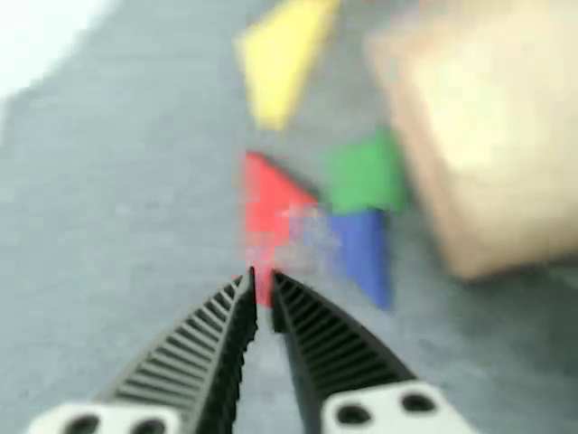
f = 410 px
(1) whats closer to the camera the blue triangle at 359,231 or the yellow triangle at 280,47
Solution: It's the blue triangle.
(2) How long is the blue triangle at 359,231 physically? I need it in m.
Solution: Roughly 0.039 m at its longest.
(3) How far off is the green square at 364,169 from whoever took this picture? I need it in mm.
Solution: Roughly 201 mm from the viewpoint.
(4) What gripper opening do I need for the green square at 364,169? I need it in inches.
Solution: The green square at 364,169: about 1.5 in.
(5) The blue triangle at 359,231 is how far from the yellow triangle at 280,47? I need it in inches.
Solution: Somewhere around 5.3 in.
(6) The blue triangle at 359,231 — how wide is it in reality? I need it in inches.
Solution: Just about 0.9 in.
